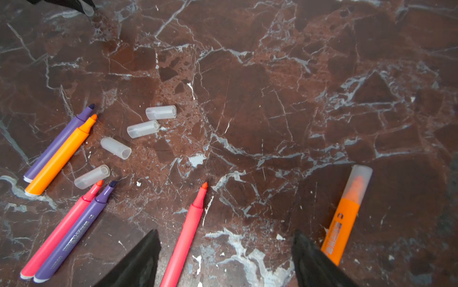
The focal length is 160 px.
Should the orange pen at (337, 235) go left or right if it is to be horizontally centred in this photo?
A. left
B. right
A. left
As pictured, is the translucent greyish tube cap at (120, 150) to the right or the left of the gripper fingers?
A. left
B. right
A. left
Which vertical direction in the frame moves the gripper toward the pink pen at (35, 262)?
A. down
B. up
A. down
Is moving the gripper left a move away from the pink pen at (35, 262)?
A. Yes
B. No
B. No
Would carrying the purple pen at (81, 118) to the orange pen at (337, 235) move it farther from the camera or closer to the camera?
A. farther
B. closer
B. closer
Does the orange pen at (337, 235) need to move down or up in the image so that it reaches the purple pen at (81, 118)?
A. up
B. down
A. up
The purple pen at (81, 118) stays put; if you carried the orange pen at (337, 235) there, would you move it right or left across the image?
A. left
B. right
A. left
